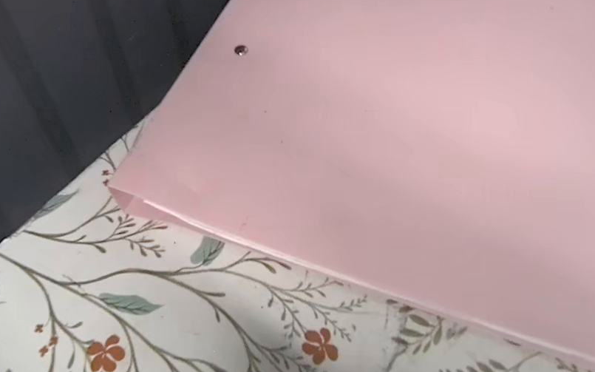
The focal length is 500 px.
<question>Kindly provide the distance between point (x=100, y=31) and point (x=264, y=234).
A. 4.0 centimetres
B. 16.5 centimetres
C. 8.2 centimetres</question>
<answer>B.</answer>
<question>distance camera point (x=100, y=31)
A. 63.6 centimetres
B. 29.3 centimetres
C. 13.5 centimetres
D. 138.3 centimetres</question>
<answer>B.</answer>
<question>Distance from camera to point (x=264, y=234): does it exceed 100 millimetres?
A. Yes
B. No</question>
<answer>A.</answer>
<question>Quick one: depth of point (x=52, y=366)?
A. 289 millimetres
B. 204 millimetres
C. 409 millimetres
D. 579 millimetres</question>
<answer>B.</answer>
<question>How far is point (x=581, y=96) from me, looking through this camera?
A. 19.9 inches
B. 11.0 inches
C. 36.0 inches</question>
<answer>B.</answer>
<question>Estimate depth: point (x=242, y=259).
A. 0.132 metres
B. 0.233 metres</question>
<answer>B.</answer>
